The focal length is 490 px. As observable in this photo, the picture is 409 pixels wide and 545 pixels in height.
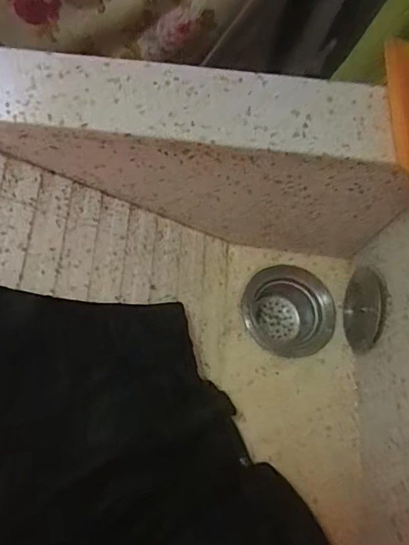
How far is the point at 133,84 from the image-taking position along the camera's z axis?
15.92 inches

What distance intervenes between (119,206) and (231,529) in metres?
0.331

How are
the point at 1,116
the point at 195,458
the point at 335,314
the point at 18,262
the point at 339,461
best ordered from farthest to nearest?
the point at 335,314 → the point at 339,461 → the point at 195,458 → the point at 18,262 → the point at 1,116

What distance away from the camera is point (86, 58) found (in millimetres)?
407

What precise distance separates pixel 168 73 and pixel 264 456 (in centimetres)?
38.7

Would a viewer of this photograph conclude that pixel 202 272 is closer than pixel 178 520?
No

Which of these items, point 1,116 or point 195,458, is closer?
point 1,116

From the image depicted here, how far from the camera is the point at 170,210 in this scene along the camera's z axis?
53.4cm

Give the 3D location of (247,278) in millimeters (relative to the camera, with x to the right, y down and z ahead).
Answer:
(48, 6, 596)

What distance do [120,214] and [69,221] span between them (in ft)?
0.202

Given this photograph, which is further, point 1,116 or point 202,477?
point 202,477

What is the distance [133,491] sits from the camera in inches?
17.72

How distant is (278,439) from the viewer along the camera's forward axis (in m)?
0.537

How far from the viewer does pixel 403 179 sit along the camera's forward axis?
450mm

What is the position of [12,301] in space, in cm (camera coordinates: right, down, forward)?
(-16.3, 2.5, 40.0)

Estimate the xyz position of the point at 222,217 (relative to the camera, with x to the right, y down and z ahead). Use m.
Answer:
(0.017, -0.061, 0.537)

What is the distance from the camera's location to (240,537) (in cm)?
48.0

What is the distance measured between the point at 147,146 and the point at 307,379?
31.2 cm

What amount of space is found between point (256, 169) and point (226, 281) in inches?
6.79

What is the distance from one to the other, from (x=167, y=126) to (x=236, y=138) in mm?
58

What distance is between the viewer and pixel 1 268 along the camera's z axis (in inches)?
16.58

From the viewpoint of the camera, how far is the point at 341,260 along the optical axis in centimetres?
61.2

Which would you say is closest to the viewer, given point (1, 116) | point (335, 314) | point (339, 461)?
point (1, 116)
